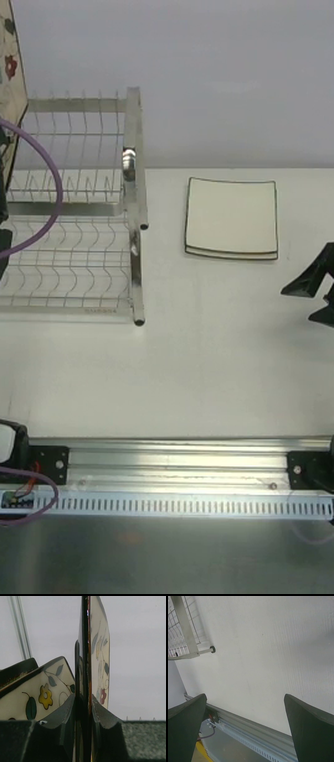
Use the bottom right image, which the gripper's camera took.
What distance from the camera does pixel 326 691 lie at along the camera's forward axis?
0.806 ft

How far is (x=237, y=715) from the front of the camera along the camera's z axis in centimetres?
49.7

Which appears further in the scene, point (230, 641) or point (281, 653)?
point (230, 641)

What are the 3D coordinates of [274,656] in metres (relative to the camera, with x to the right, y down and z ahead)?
(0.051, -0.048, 0.294)

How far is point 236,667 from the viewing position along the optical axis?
39.7 centimetres

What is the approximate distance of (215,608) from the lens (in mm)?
367

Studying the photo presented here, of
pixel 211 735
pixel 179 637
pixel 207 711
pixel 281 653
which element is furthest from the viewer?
pixel 211 735

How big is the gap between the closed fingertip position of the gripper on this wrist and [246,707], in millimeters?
299

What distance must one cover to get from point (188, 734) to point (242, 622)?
0.282 meters

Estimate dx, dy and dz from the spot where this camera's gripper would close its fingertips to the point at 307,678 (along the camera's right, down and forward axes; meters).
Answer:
(0.116, -0.021, 0.112)

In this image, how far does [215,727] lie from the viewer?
0.705m

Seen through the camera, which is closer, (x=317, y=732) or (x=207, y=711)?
(x=317, y=732)

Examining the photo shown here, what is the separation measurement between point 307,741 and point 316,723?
0.070ft

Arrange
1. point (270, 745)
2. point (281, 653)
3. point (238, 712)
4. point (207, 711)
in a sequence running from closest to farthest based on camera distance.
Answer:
point (281, 653) < point (270, 745) < point (238, 712) < point (207, 711)

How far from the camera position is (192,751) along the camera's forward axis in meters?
0.111

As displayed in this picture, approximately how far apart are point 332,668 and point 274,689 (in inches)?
5.37

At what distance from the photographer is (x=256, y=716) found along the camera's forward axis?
0.419 metres

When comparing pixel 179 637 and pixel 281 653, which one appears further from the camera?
pixel 179 637

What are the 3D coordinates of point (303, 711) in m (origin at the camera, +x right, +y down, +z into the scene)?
(0.039, 0.024, 0.101)

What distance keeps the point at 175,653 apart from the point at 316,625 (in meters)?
0.667

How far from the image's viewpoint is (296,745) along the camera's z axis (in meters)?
0.116

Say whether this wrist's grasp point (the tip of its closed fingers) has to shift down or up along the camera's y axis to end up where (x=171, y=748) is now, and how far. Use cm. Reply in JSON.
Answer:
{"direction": "down", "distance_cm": 2.3}

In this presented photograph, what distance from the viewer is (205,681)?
22.97 inches

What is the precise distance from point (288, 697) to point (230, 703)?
384 millimetres

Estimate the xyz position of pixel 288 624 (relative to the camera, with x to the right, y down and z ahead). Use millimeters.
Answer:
(68, -99, 248)

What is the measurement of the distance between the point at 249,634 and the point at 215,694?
335 mm

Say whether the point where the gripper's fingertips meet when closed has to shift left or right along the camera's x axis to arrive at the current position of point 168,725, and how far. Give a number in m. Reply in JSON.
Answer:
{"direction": "left", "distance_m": 0.041}
